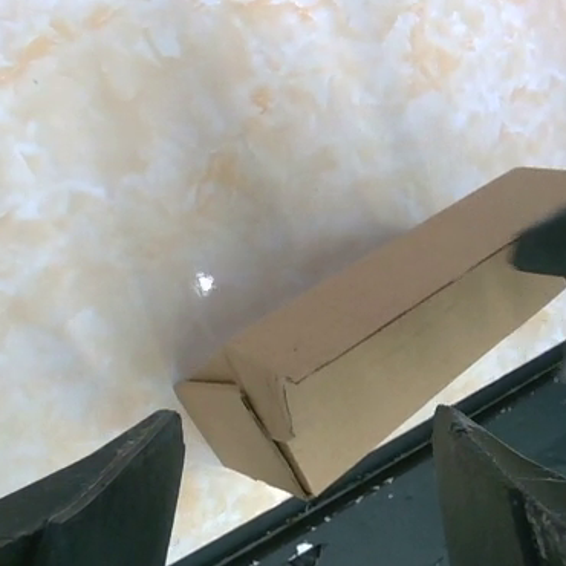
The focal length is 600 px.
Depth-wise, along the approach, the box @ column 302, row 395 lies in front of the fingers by four centimetres.
